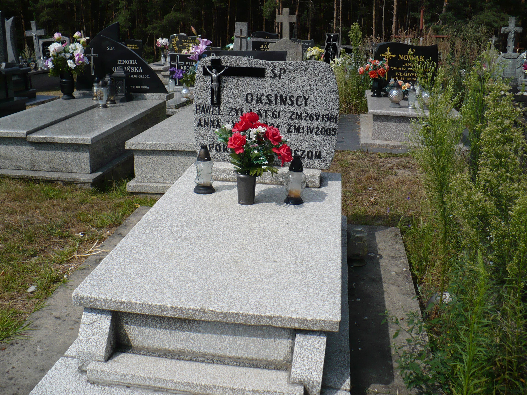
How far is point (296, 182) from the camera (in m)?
3.069
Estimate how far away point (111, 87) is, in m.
6.136
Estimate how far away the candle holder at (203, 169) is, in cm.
326.8
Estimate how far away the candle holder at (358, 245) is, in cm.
324.5
